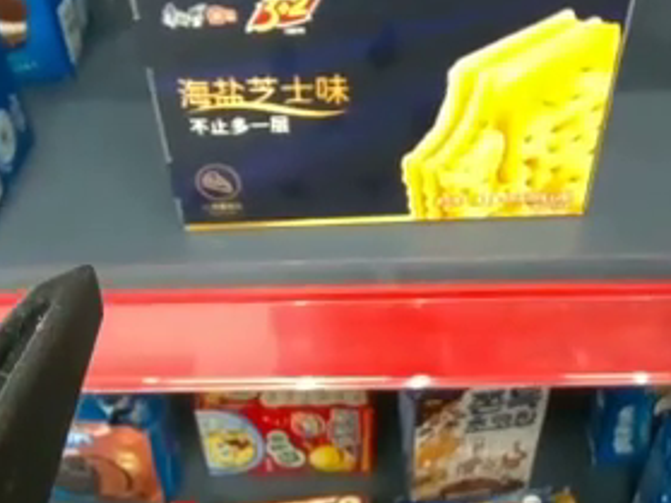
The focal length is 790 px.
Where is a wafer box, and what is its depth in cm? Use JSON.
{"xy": [383, 51], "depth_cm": 25.8}
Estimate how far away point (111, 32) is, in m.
0.419
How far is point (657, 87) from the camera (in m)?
0.374
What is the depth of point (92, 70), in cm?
39.2
